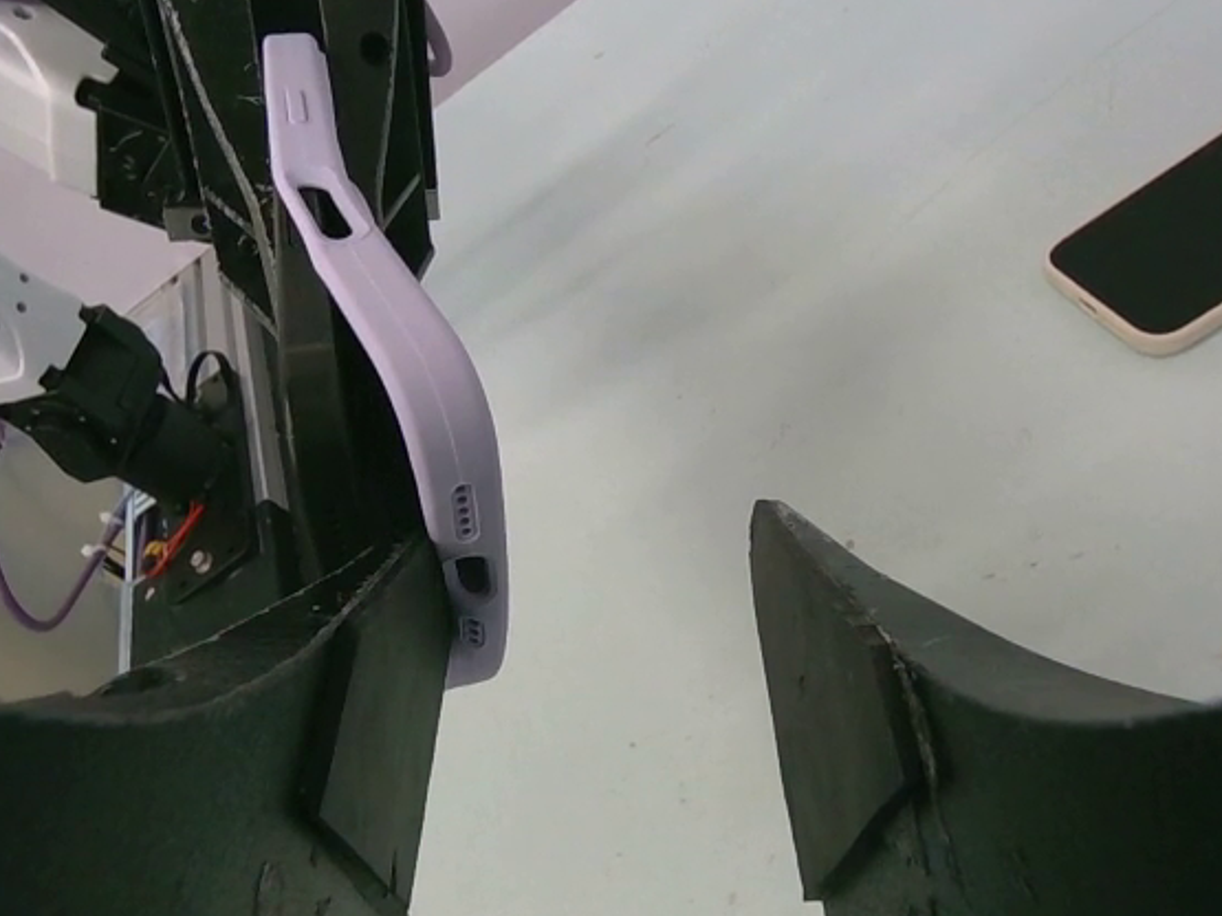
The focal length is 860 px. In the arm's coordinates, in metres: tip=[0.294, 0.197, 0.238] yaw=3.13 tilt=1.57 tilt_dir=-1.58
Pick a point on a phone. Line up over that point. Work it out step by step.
Phone: at (1207, 241)
Where the gripper would land: (606, 513)
Offset right in the image: about 0.180 m
Offset up in the image: about 0.195 m
Image right, in the arm's axes = (cos(yaw), sin(yaw)) = (cos(3.13), sin(3.13)) = (-1.000, 0.012)
Image up, in the arm's axes = (-sin(yaw), cos(yaw)) = (-0.012, -1.000)
Move = offset right * image right + offset up * image up = 0.180 * (-1.000, 0.012) + 0.195 * (-0.012, -1.000) = (-0.182, -0.193) m
Target = tip + move = (0.294, 0.197) + (-0.182, -0.193) = (0.112, 0.004) m
Length of the move = sqrt((-0.182)^2 + (-0.193)^2) = 0.265 m
Already lined up (within 0.02 m)? 0.265 >= 0.02, so no
